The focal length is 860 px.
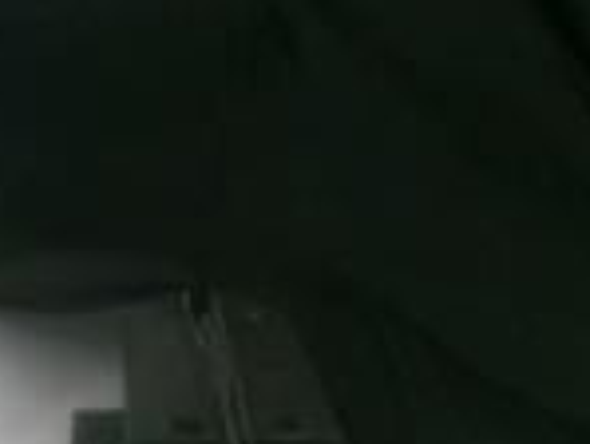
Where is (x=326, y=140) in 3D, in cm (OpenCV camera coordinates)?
(0.6, -1.9, 21.4)

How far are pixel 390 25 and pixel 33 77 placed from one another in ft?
0.360

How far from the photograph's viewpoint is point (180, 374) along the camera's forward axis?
8.9cm

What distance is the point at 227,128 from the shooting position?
0.647ft

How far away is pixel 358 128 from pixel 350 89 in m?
0.012

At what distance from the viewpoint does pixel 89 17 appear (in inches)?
7.38

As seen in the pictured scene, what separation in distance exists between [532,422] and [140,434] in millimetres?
135

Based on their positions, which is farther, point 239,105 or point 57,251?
point 239,105

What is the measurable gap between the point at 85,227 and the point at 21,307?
0.76 inches

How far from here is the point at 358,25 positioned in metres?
0.239

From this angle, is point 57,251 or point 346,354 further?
point 346,354

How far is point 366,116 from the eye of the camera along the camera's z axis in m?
0.226

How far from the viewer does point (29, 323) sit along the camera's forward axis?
0.512ft

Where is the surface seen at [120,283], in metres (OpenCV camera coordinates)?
(-0.030, 0.010, 0.145)

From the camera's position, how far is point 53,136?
0.166 m

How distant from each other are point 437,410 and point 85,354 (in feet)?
0.245

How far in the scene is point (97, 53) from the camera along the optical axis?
0.183 meters

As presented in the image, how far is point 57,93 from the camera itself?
0.172m

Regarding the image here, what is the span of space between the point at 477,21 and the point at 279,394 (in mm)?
205

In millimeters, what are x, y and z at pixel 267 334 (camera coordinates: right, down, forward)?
(-3, 13, 97)
